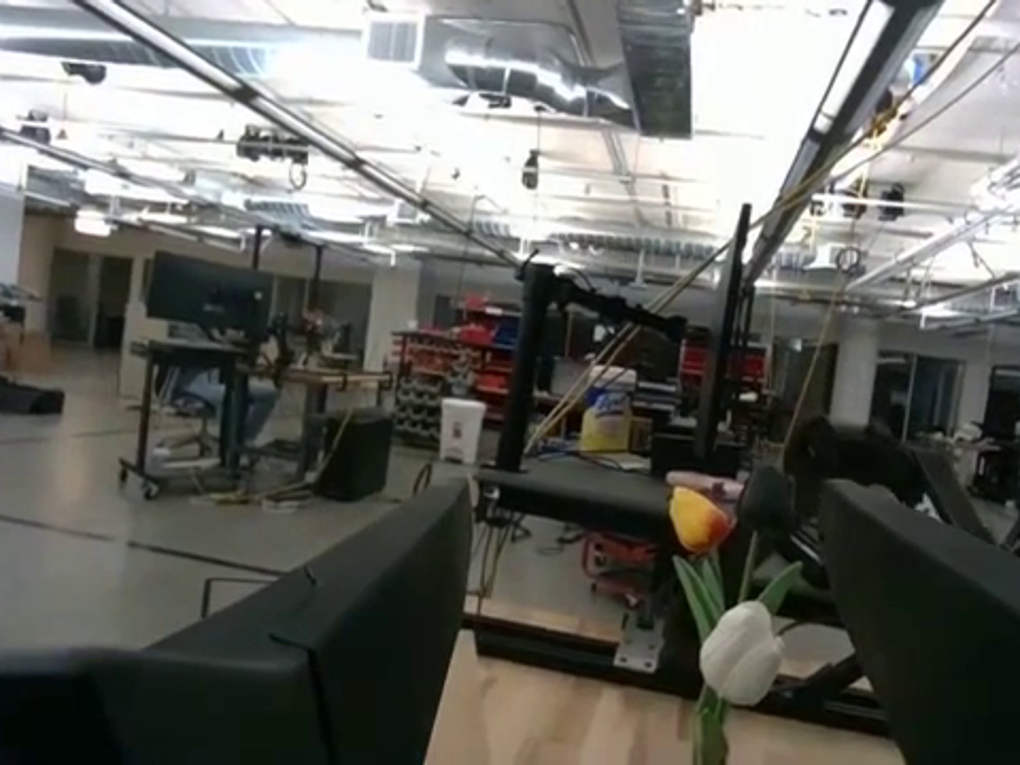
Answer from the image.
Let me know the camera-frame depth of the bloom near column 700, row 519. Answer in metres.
0.449 m
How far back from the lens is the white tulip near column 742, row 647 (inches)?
12.2 in
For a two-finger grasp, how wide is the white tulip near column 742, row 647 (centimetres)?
3.3 cm
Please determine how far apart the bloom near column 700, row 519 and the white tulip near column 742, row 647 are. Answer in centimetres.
14.2 cm
